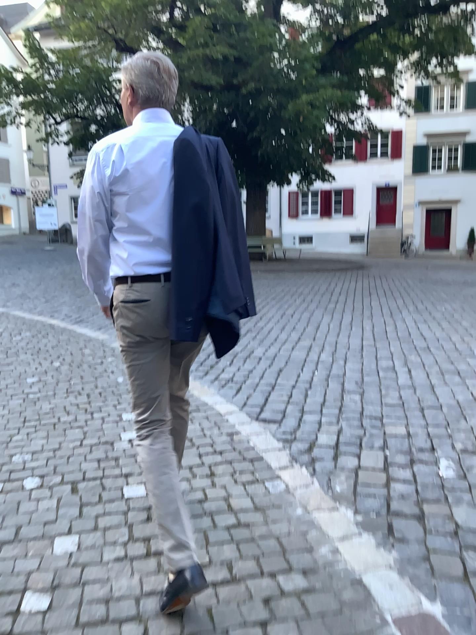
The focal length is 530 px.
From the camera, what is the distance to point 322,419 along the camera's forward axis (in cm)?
344

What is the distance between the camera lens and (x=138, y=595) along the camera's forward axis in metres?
1.80

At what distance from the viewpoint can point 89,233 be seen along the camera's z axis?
1771mm

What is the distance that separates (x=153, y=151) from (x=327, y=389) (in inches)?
107

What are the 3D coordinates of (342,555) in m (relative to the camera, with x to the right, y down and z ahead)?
(0.41, 0.95, 2.07)

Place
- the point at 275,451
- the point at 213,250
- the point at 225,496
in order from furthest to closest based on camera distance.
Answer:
the point at 275,451, the point at 225,496, the point at 213,250

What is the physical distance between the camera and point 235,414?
355cm

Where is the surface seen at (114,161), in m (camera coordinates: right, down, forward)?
(-0.40, -0.48, 1.72)

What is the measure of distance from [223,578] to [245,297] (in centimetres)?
102

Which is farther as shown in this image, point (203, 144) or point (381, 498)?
point (381, 498)

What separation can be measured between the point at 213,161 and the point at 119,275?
1.61 feet

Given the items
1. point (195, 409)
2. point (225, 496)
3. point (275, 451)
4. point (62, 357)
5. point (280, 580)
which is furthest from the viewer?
point (62, 357)

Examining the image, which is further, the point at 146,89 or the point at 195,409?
the point at 195,409

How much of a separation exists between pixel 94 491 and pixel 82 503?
4.6 inches

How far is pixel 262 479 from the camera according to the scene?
8.74 ft

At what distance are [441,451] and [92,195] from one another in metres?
2.31

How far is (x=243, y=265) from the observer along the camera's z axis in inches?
70.8

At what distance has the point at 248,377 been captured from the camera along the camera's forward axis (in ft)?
14.4

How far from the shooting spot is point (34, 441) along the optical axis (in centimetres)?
306

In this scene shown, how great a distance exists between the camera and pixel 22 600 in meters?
1.78

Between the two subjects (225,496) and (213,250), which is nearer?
(213,250)

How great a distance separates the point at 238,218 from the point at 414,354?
137 inches

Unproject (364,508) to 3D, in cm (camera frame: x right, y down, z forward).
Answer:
(58, 90, 242)
